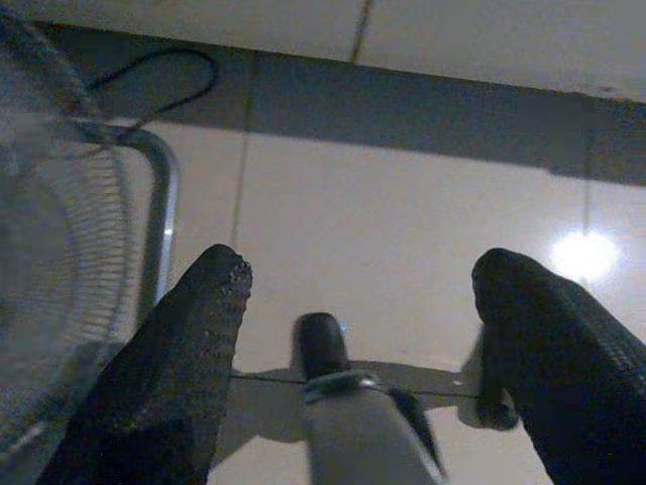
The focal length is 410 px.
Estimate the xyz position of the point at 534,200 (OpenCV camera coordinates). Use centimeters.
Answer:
(34.2, -7.7, 67.2)

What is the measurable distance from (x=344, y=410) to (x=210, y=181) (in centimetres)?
47.2

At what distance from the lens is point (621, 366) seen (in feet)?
0.20

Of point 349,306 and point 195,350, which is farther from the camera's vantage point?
point 349,306

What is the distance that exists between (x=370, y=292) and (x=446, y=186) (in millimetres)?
212

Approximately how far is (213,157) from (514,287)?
616mm

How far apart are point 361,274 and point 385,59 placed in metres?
0.32

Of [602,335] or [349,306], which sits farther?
[349,306]

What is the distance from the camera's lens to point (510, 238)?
663 millimetres

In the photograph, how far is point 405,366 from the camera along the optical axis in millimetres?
634

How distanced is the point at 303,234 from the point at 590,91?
47.7 cm

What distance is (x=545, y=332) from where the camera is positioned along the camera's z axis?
7.4cm

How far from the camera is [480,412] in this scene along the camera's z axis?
628mm

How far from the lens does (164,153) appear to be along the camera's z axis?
0.61 meters

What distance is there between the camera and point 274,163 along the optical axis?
0.65 meters

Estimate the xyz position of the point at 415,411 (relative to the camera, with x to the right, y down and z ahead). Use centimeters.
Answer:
(6.0, 11.2, 27.8)

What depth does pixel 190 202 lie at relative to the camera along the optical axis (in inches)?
24.85

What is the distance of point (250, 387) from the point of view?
0.62 m

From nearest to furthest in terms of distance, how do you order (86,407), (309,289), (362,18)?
(86,407)
(362,18)
(309,289)

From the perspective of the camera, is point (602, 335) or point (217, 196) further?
point (217, 196)

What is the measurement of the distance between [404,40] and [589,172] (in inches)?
15.74

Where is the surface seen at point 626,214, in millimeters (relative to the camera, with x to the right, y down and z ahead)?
(501, -55, 681)

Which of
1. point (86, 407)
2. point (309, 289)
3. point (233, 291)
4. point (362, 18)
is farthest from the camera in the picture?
point (309, 289)
